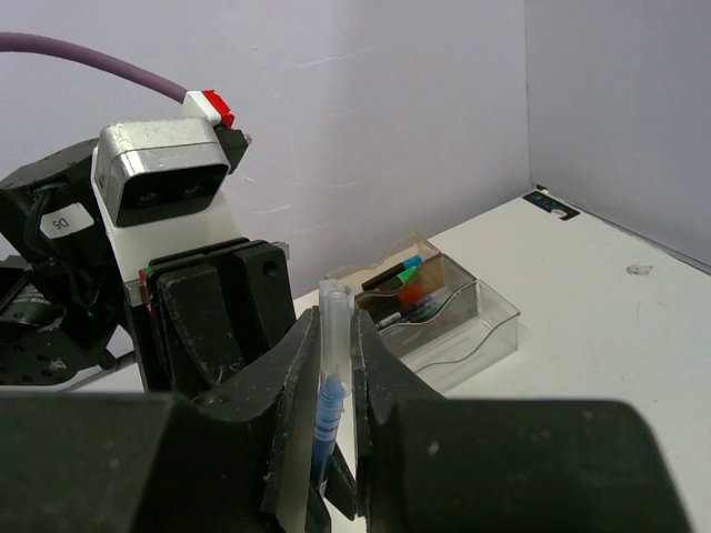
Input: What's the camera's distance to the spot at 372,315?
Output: Roughly 63 cm.
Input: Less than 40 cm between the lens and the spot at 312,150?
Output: No.
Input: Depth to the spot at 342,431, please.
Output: About 51 cm.
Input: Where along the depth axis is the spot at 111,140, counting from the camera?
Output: Estimated at 15 cm.
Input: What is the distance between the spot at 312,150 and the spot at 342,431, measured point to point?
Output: Approximately 41 cm.
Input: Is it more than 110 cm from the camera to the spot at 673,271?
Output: No.
